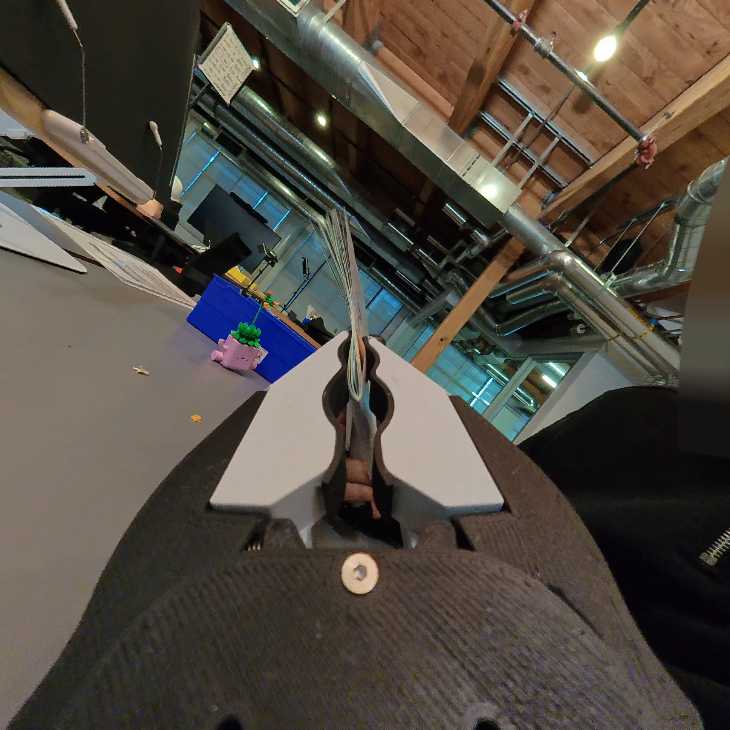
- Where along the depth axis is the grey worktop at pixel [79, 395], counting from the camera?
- about 8.2 in
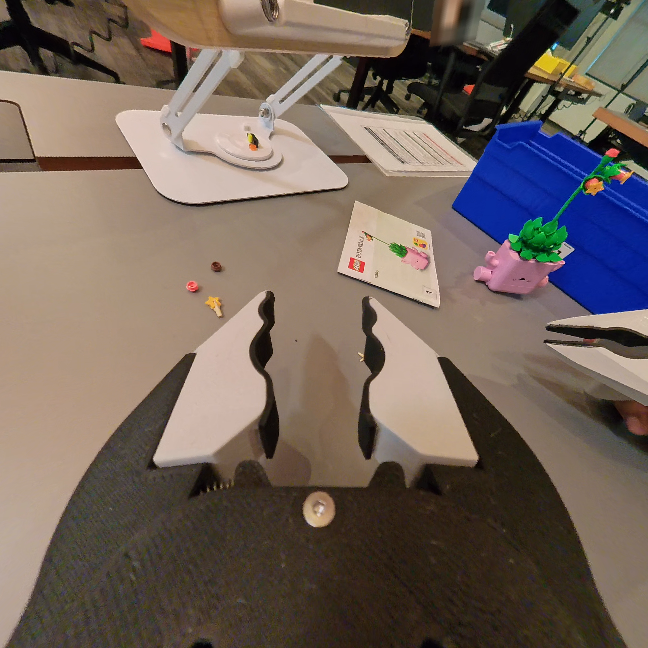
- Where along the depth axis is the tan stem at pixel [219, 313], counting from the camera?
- about 7.5 in
